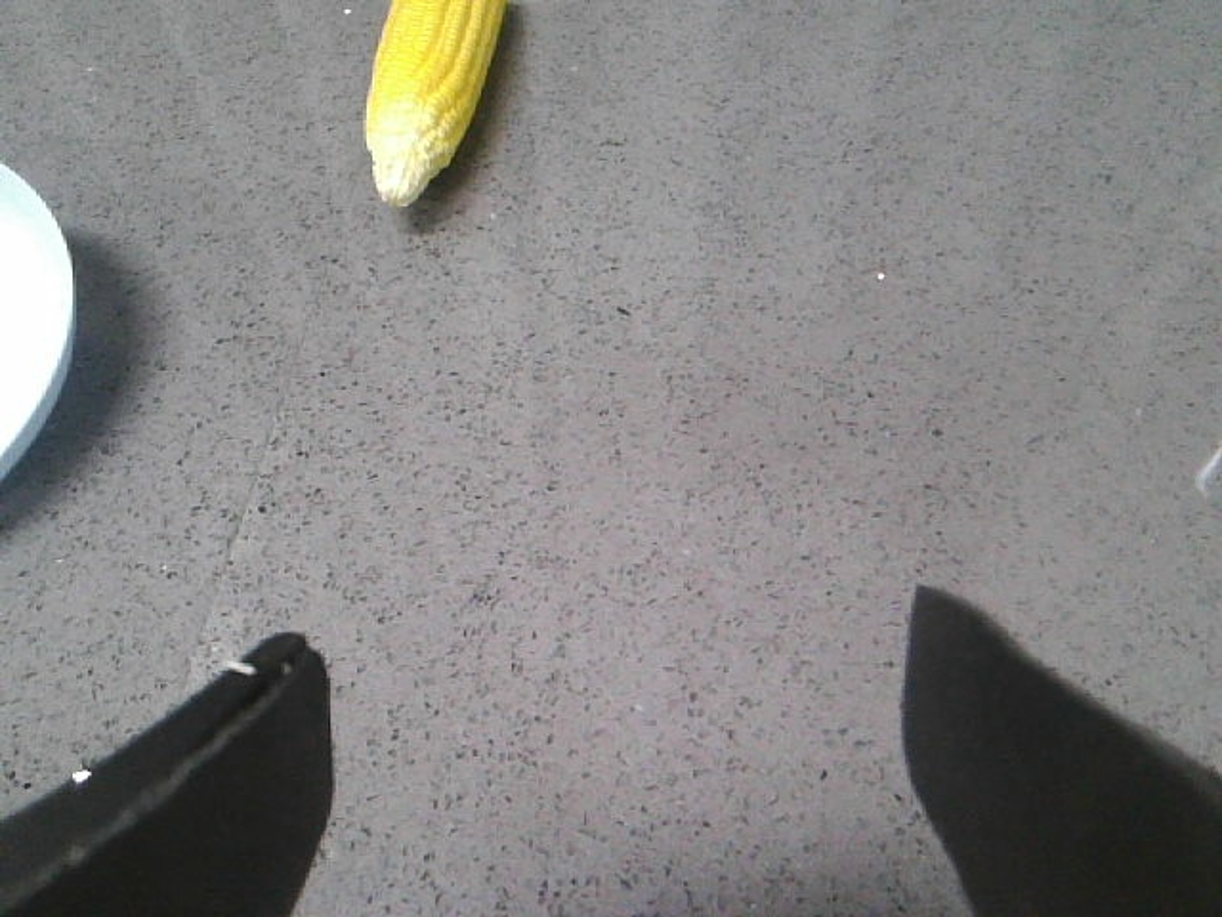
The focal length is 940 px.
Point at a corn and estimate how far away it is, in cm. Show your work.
Location: (434, 48)
Edge pixels: (372, 79), (474, 110)
Size in the image = √((474 − 372)² + (110 − 79)²) = 107 px
Real size ≈ 4.4 cm
Depth = focal length × real size ÷ size in the image = 940 × 4.4 ÷ 107 = 38.7 cm
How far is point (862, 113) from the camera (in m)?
0.45
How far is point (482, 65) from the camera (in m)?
0.43
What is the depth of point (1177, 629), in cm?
28.7
